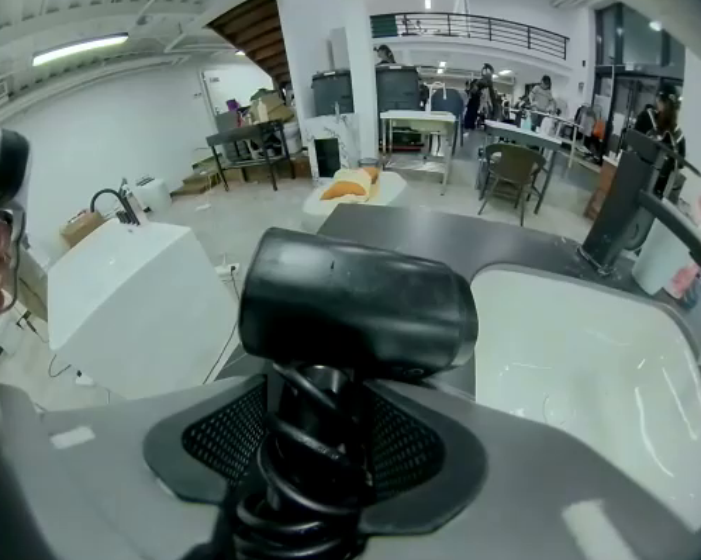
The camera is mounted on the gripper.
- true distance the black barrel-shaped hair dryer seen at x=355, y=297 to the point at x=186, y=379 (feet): 4.1
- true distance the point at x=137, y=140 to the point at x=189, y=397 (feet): 15.4
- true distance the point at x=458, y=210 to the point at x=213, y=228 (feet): 8.4
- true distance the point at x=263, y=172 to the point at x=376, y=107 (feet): 6.1
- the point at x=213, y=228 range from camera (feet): 6.7
